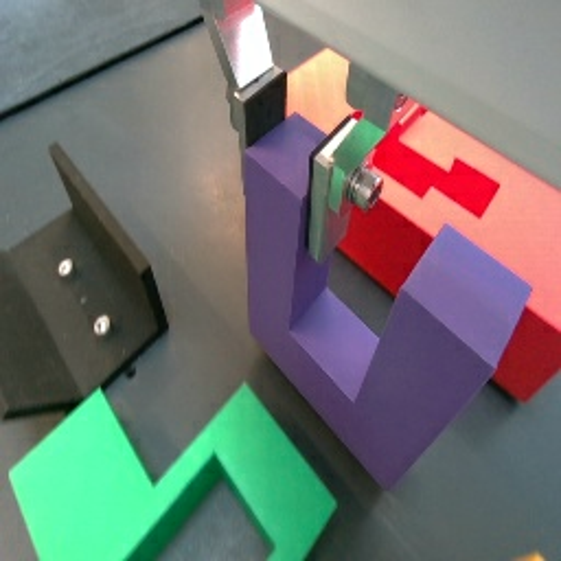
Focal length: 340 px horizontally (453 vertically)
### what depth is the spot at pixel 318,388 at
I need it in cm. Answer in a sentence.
From the viewpoint of this photo, the spot at pixel 318,388 is 18.4 centimeters away.

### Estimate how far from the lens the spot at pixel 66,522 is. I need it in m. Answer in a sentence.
The estimated depth of the spot at pixel 66,522 from the camera is 0.143 meters.

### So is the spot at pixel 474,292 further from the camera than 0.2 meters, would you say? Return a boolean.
False

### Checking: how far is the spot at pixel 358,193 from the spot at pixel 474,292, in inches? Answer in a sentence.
From the spot at pixel 358,193 to the spot at pixel 474,292 it is 1.8 inches.

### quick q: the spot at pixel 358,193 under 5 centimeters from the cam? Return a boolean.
False

